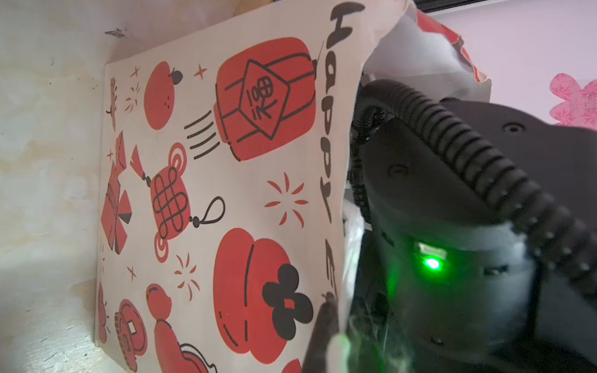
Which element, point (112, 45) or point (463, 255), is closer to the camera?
point (463, 255)

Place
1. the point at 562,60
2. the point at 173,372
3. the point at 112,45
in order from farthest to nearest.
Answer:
the point at 562,60 → the point at 112,45 → the point at 173,372

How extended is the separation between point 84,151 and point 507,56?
28.82 inches

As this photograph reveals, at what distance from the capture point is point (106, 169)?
254 millimetres

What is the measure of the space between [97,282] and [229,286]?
0.19 metres

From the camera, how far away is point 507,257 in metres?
0.07

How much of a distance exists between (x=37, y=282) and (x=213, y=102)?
208 millimetres

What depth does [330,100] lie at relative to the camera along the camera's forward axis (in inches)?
3.71

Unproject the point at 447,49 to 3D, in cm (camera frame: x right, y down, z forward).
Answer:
(5.1, -4.3, 9.6)

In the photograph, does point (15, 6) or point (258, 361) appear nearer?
point (258, 361)

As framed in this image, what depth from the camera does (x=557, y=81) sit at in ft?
1.77

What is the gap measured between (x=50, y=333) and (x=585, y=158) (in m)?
0.33

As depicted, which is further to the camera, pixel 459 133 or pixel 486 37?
pixel 486 37

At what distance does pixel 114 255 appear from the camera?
24.0 cm

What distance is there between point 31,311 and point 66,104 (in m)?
0.14

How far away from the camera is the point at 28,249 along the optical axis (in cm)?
25.1

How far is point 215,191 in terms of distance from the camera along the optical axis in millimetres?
143

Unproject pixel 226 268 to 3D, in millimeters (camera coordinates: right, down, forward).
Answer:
(-28, 30, 139)

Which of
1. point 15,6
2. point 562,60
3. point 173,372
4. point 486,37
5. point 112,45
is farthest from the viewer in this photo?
point 486,37

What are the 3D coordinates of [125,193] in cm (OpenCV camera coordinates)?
(-10.8, 0.2, 22.0)

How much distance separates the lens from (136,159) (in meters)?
0.20

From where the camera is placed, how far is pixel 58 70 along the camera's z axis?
0.802 feet

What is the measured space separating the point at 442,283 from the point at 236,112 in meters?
0.09
